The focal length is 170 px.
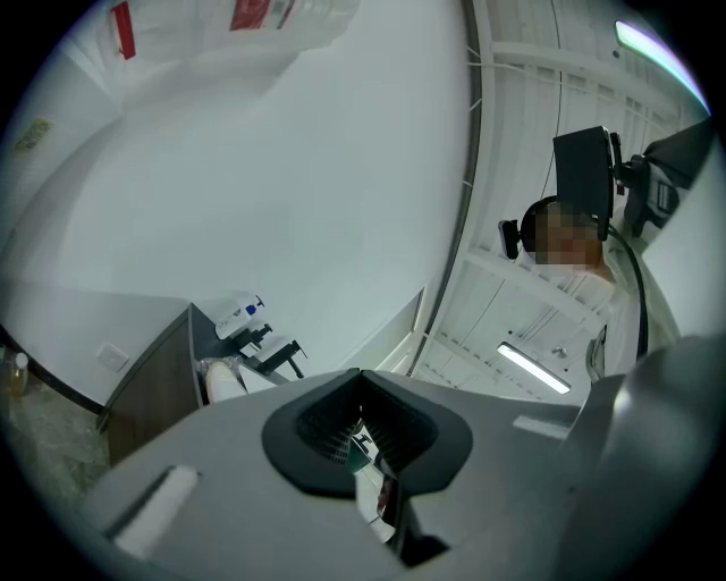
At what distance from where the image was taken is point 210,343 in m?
0.35

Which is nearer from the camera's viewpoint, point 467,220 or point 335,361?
point 335,361

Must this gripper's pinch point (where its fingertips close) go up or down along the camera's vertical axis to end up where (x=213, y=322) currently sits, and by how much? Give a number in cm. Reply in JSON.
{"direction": "down", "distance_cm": 5.6}

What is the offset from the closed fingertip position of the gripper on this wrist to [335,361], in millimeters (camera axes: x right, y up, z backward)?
(-207, -462, -1029)

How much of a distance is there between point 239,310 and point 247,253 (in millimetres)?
176

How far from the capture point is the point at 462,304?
7.262 ft

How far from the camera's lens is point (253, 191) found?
1.209 ft

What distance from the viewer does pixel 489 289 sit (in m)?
1.78

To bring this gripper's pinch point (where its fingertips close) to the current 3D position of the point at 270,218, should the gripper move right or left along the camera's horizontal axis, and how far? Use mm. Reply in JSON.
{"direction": "left", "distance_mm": 277}

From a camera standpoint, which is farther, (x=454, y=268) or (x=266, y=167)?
(x=454, y=268)

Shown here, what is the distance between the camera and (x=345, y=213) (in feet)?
2.07

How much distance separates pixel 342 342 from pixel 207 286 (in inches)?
33.00

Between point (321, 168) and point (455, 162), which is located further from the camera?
point (455, 162)

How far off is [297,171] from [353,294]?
636 mm

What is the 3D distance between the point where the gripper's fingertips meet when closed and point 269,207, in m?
0.50

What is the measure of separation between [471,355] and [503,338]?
0.82m

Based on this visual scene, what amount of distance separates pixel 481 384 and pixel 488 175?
11.419 ft

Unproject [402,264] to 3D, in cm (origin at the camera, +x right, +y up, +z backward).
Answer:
(27.0, 16.4, -117.5)

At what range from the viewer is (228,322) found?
1.399ft

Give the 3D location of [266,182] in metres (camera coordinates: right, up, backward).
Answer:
(-0.262, 0.286, -0.380)

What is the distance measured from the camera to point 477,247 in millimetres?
1632

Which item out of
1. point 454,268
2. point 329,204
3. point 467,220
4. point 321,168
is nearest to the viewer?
point 321,168

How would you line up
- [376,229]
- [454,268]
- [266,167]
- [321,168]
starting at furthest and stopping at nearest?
[454,268], [376,229], [321,168], [266,167]

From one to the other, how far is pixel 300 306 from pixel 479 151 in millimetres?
1718

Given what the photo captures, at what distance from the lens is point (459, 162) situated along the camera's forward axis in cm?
109.2

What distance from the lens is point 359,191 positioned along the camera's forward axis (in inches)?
24.44

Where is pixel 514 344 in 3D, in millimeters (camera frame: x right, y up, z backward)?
(2083, -778, -1848)
